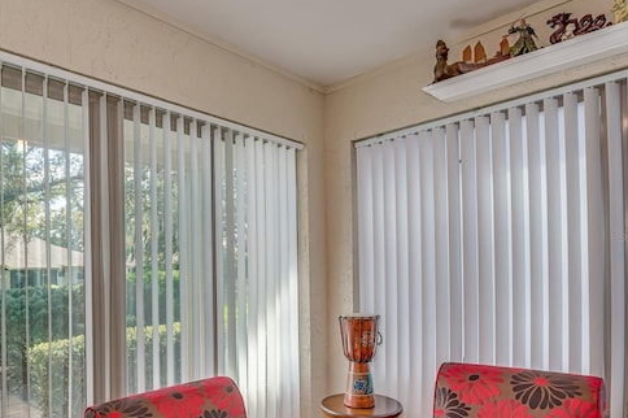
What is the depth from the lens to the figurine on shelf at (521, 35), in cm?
220.1
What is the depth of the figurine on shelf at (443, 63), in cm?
247.5
